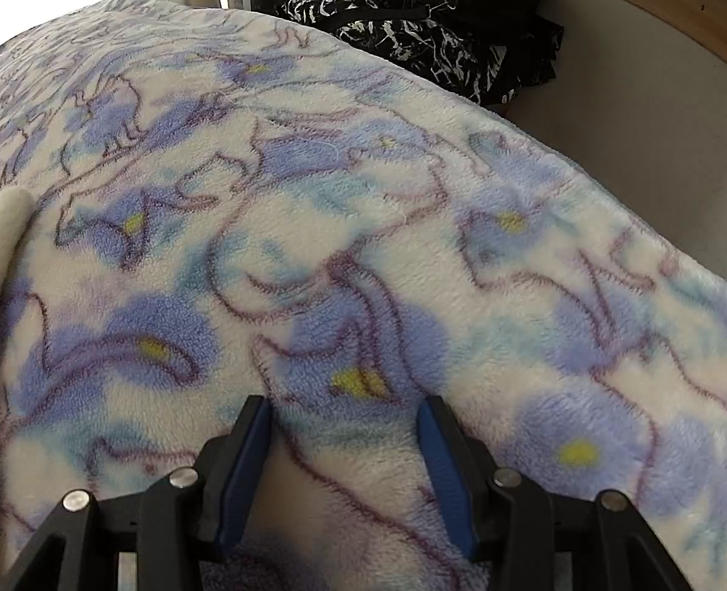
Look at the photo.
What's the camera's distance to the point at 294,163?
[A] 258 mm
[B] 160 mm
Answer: B
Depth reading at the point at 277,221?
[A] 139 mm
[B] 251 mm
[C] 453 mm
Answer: A
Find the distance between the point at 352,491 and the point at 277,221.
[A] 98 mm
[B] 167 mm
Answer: A
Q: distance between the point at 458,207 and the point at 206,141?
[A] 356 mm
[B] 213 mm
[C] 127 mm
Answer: C
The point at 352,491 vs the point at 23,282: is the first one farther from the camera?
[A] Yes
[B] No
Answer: B
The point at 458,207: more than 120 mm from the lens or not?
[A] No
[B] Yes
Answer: B
